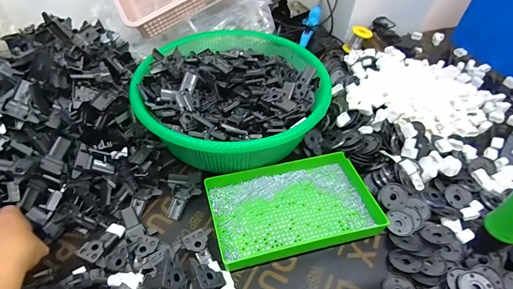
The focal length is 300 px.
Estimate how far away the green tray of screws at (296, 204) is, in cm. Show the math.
Edges: (213, 229), (370, 191)
Physical span ≈ 25.2 cm
Span in the image = √((370 − 213)² + (229 − 191)²) = 162 px
Depth = focal length × physical span / span in the image = 300 × 25.2 / 162 = 46.7 cm
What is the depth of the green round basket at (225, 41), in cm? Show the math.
Edges: (128, 98), (331, 98)
Physical span ≈ 35.6 cm
Span in the image = 331 − 128 = 203 px
Depth = focal length × physical span / span in the image = 300 × 35.6 / 203 = 52.6 cm
